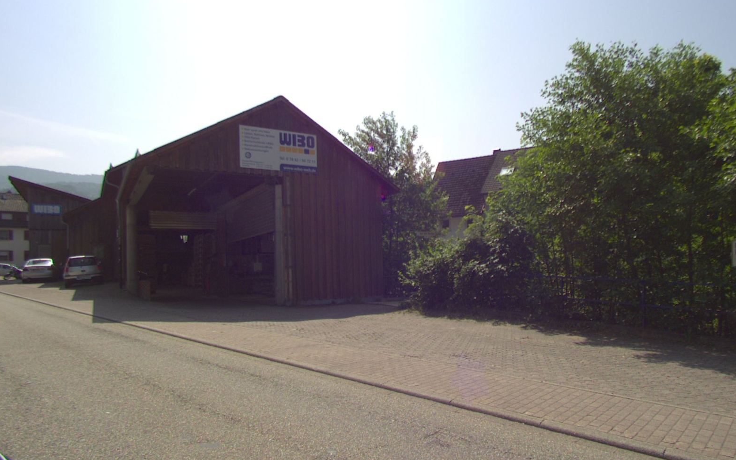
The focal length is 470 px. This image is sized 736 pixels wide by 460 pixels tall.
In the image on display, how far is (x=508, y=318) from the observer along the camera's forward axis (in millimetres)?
12260

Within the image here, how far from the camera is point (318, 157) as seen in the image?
18.9m

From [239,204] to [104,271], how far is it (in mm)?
12787

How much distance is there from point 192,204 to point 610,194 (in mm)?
19952

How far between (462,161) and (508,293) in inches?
1368

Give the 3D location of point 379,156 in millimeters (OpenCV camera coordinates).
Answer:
(561, -3412, 22470)

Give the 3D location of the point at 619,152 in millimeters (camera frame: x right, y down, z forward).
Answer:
(5168, -1543, 9455)

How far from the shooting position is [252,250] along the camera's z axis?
32719 millimetres

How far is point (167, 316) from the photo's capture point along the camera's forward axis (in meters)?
13.2

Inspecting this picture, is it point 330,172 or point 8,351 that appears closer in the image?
point 8,351

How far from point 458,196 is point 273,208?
26.0 metres

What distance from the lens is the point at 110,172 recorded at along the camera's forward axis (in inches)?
877

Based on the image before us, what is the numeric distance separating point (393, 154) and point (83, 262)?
16450 mm

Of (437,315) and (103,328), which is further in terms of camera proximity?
(437,315)

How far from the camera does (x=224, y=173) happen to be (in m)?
17.3

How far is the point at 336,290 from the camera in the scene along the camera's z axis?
18.7 meters

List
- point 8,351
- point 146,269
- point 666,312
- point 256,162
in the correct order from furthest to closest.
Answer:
point 146,269
point 256,162
point 666,312
point 8,351

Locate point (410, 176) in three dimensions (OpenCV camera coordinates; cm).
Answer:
(189, -228, 2057)

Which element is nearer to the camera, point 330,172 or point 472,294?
point 472,294

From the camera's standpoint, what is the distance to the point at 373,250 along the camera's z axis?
1996 centimetres

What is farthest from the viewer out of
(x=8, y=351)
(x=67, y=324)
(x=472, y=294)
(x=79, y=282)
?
(x=79, y=282)

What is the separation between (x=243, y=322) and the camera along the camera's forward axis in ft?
39.0

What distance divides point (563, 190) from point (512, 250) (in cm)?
211
